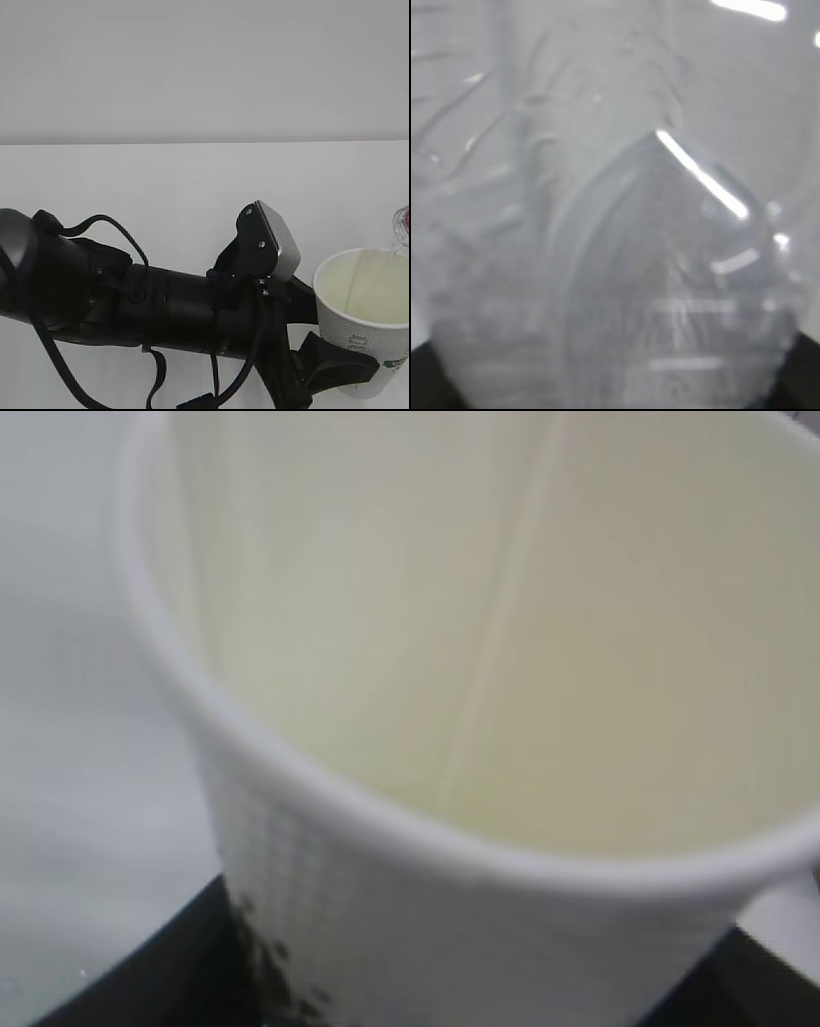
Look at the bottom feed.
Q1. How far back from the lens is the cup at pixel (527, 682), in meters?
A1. About 0.128 m.

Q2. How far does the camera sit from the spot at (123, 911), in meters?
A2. About 0.224 m.

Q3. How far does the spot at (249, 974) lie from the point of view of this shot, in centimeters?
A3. About 10.7 cm.

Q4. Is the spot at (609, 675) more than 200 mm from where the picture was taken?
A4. No.

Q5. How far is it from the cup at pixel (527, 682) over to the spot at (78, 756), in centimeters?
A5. About 18.8 cm.

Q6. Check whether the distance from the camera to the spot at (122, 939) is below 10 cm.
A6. No.

